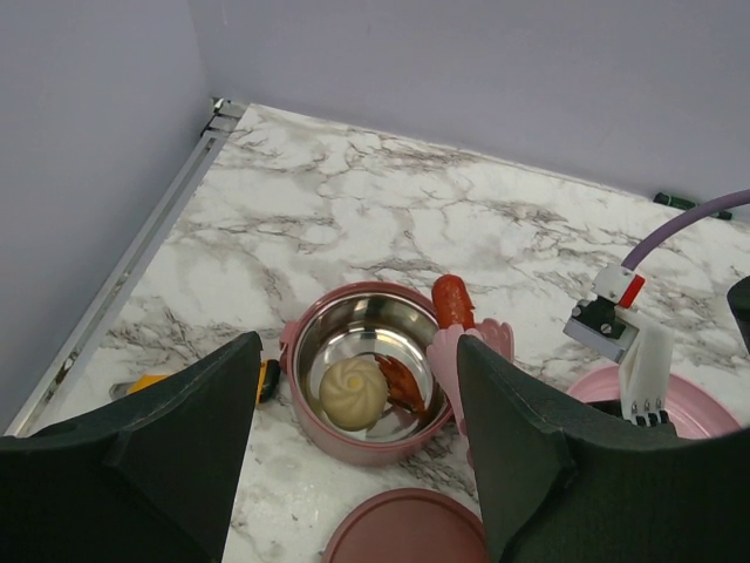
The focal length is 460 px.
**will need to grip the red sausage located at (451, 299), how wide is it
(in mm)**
Around 23 mm

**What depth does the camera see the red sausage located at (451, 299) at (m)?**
Around 0.326 m

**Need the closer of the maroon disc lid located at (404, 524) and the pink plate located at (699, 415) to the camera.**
The maroon disc lid

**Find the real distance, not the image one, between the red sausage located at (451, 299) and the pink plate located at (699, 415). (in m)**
Around 0.304 m

